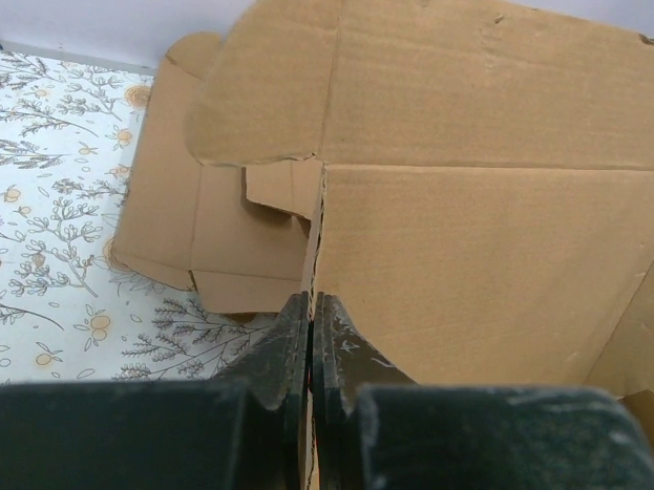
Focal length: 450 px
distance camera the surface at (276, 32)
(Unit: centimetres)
About 12.4 centimetres.

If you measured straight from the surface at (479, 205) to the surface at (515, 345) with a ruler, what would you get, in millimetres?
That's roughly 121 millimetres.

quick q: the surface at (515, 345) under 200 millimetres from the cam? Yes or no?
no

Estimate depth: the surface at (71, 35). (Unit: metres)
The surface at (71, 35) sits about 0.497 metres away.

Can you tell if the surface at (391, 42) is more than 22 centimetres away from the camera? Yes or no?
no

